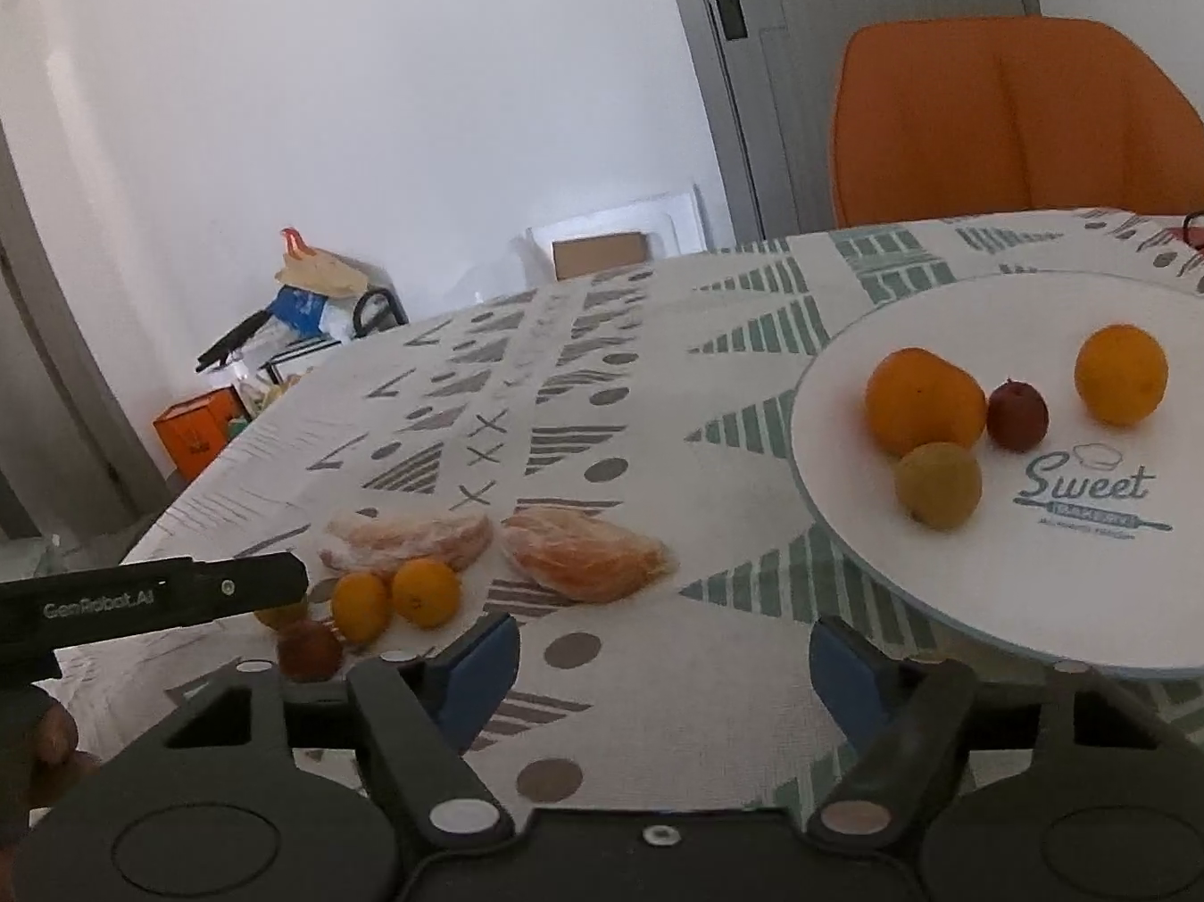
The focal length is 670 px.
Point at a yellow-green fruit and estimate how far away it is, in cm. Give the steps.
Pixel: (939, 485)
Edge pixels: (932, 442), (945, 532)
Apparent size = sqrt((945 - 932)^2 + (532 - 442)^2) = 91 px
True size: about 2.8 cm
Distance from the camera = focal length * true size / apparent size = 670 * 2.8 / 91 = 20.6 cm
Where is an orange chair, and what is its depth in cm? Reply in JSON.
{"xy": [1026, 116], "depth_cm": 59.1}
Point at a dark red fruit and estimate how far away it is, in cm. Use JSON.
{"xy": [1017, 413], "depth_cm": 21.0}
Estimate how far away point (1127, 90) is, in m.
0.521
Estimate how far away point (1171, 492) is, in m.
0.177
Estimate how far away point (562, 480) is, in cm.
28.2
